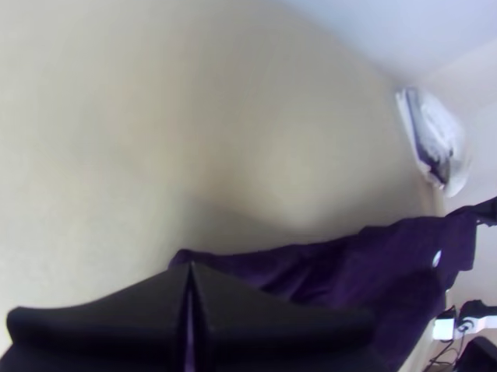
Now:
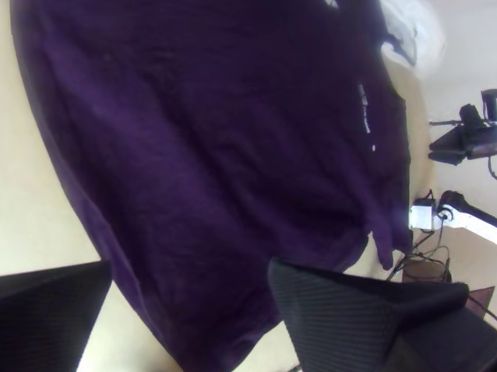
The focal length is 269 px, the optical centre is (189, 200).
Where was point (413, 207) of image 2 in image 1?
[436, 321]
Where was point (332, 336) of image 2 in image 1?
on the gripper
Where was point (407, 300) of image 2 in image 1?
on the gripper
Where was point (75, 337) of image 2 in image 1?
on the gripper
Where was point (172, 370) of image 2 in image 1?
out of view
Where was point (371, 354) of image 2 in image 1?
on the gripper
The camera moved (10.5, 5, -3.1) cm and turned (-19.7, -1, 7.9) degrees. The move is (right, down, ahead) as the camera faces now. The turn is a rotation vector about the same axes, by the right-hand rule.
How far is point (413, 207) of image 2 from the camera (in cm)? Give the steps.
Same point in image 1: (436, 321)
Lens distortion: too large to triangulate
Estimated depth ≈ 47.1 cm
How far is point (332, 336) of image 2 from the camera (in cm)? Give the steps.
Same point in image 1: it moves with the camera, so can't triangulate
Estimated depth ≈ 6.4 cm
